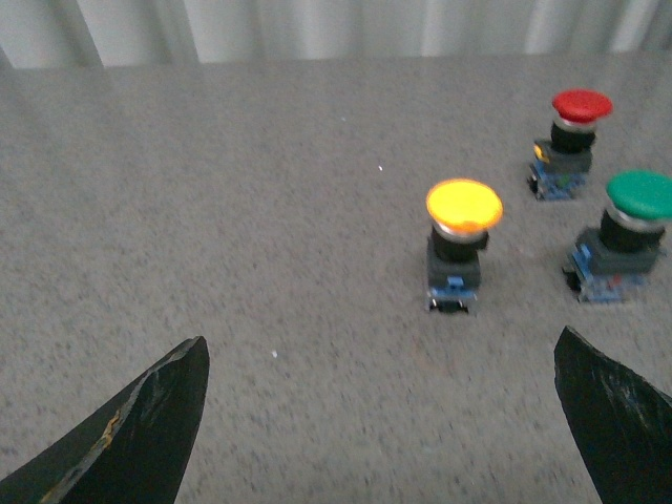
Could you estimate how far the yellow button at <461, 247> is from the camera, in centimeters?
22.5 cm
Depth comparison between the surface at <645, 431> and the surface at <608, 47>: which is farther?
The surface at <608, 47>
When you look at this picture and think about how far things are from the camera, which would you say is nearer, the surface at <60, 131> or the surface at <404, 387>?
The surface at <404, 387>
Which is nearer in depth, the surface at <312, 416> or the surface at <24, 19>?
The surface at <312, 416>
If I'm looking through this camera, how far away is the surface at <631, 358>, in centimeters?
22.7 cm
How far do you reckon the surface at <631, 358> is from the surface at <645, 431>, in centimeters?
18.9 cm
Please compute the straight-line distance between the surface at <608, 47> and the surface at <60, 131>. Report lengths in centimeters.
70.1 cm
